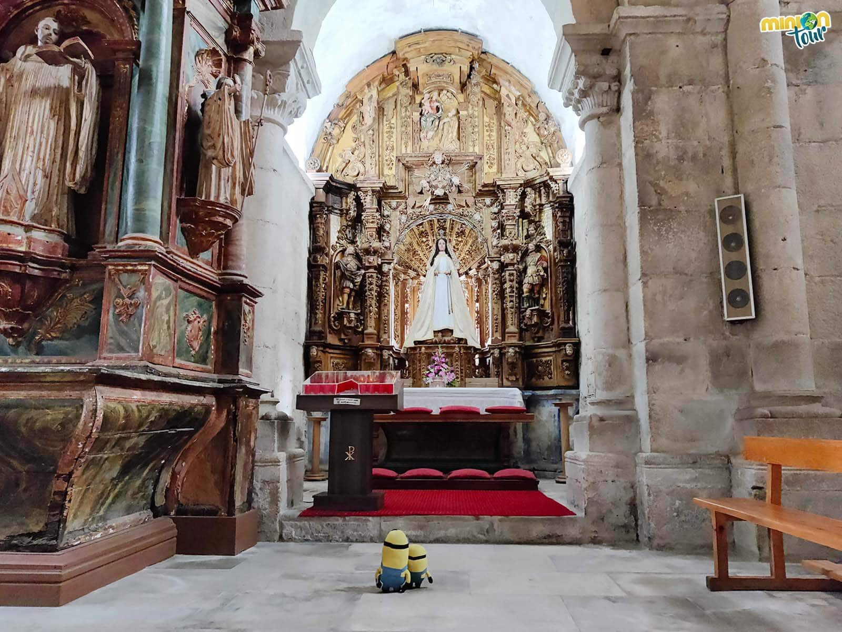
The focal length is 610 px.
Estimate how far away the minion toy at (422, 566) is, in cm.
334.4
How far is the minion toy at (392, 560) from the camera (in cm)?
323.4
